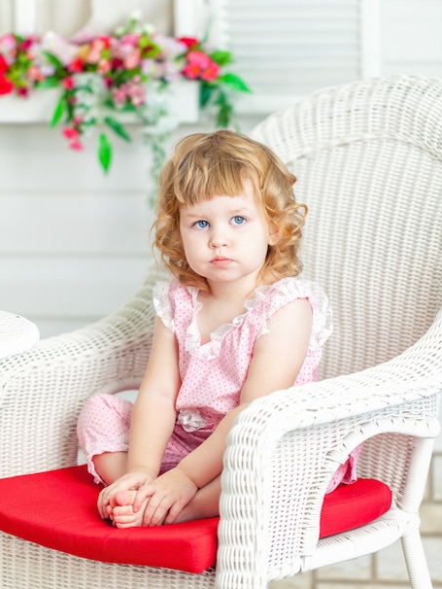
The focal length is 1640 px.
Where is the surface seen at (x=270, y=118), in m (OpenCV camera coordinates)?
(0.10, -0.37, 3.43)

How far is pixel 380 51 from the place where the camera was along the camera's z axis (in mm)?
4029

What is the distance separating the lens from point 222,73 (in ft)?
13.3

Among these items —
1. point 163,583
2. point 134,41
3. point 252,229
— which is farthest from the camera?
point 134,41

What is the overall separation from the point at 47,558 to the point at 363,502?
1.62 feet

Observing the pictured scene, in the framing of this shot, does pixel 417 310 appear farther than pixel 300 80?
No

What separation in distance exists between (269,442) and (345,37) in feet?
6.89

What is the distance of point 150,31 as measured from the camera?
397cm

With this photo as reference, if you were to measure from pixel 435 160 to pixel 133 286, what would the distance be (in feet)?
4.75

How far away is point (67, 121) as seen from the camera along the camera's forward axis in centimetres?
411

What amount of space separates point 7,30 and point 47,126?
27 centimetres

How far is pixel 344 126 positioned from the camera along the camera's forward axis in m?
3.28

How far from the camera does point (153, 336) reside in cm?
316

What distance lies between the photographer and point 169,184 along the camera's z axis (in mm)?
2806

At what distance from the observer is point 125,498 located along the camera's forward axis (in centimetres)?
237

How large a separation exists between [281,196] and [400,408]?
469mm

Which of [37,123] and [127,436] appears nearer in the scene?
[127,436]

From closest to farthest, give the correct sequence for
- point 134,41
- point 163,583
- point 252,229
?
point 163,583 < point 252,229 < point 134,41

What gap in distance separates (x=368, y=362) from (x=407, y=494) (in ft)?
1.33

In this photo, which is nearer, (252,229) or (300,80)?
(252,229)

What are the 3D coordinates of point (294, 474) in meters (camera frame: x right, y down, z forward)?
(0.10, 0.25, 2.26)

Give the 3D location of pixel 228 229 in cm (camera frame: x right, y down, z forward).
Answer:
(1, -11, 267)

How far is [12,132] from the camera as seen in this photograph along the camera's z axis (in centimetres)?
431
